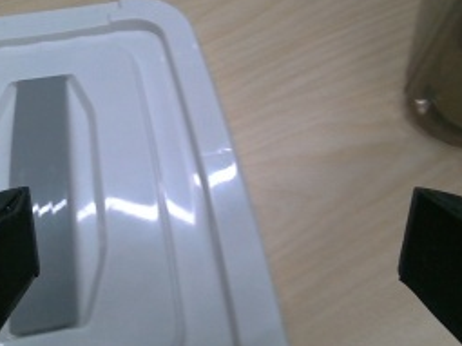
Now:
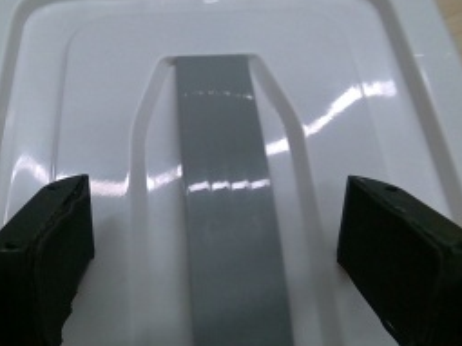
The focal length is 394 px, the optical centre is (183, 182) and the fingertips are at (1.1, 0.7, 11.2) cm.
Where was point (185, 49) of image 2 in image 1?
[26, 75]
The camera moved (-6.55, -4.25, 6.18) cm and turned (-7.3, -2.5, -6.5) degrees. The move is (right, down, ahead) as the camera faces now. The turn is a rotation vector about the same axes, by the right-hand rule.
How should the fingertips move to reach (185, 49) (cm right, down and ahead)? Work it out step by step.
Same point in image 1: (26, 75)
Lens distortion: small
With the camera's turn undone = (26, 75) rotated by (7.3, 2.5, 6.5) degrees = (55, 4)
Parallax in x = 55 - 185 = -130 px
Pixels from centre = 55 - 183 = -128 px
Depth = (focal length * move right - pixels from centre * move ahead) / parallax = (394 * (-6.55) - (-128) * 6.18) / (-130) = (-2580.7 - (-791.04)) / (-130) = -1789.66 / (-130) = 13.8 cm
Right of the camera = (x - centre x) * depth / focal length = (185 - 183) * 13.8 / 394 = 0.1 cm
Down from the camera = (y - centre y) * depth / focal length = (49 - 182) * 13.8 / 394 = -4.7 cm
From the fingertips = (right, down, depth) - fingertips = (0.1, -4.7, 13.8) - (1.1, 0.7, 11.2) = (-1.0, -5.4, 2.6) cm
Would closing now pinch that exact spot? no
